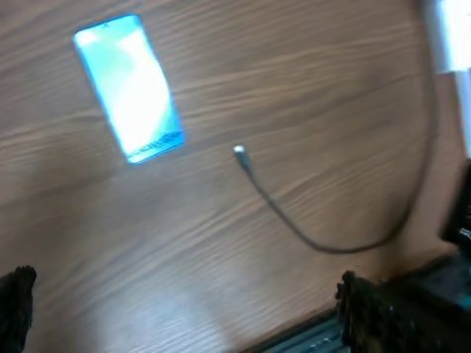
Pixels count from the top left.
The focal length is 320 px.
Query: How much must you move, and which ways, to put your fingers on the phone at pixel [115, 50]? I need it in cm. Roughly is fine. Spell it out.
Result: Left eight centimetres, up four centimetres and forward thirty-one centimetres
